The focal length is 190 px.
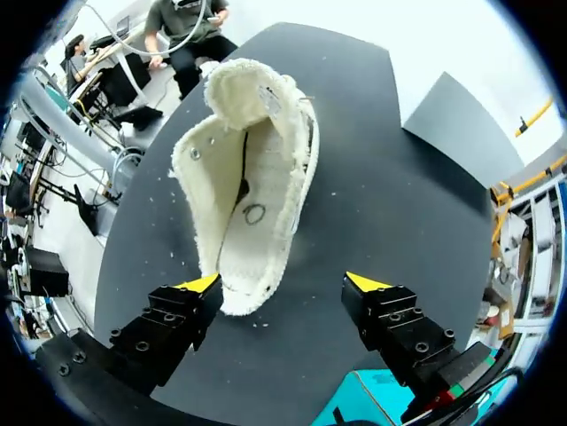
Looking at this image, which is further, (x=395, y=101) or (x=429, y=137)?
(x=395, y=101)

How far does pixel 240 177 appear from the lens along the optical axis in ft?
0.663

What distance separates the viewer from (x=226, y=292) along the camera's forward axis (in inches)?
6.61

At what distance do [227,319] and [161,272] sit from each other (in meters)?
0.097

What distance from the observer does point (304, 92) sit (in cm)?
26.2

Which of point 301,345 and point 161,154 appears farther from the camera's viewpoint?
point 161,154

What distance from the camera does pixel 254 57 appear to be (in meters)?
0.296

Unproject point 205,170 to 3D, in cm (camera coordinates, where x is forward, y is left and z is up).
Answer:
(14.4, 6.6, 3.3)

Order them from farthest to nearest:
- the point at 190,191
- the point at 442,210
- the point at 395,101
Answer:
the point at 395,101, the point at 442,210, the point at 190,191

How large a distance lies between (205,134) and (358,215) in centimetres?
18.3

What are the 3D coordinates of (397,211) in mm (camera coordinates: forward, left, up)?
(214, -147, -2)

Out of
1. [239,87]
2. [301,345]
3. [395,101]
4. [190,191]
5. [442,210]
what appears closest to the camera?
[239,87]

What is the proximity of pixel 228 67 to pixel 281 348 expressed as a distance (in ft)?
0.844

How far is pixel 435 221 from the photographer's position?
0.212 metres

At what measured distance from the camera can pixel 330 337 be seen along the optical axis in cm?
17.2

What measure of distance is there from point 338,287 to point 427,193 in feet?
0.636

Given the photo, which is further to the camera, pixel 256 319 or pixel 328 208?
pixel 328 208

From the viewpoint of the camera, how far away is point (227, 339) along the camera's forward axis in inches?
6.61

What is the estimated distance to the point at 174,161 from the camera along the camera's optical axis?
12.0 cm

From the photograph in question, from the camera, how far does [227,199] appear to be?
182mm

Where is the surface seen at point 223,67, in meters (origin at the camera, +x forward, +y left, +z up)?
(0.088, 0.038, 0.090)

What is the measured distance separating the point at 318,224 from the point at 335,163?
8.2cm

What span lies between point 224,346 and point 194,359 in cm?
5.3
